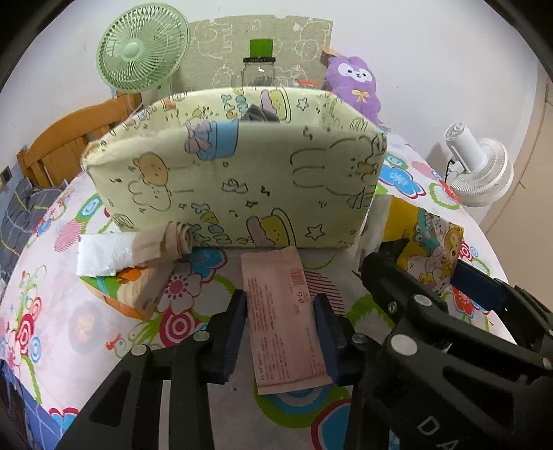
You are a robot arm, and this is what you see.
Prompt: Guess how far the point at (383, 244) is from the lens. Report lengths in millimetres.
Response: 104

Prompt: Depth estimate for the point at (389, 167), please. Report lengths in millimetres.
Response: 283

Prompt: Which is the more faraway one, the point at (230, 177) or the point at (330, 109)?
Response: point at (330, 109)

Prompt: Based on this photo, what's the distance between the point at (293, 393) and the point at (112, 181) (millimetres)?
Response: 172

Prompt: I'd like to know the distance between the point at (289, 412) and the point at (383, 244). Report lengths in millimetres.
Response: 108

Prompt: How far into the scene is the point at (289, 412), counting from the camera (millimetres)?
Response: 93

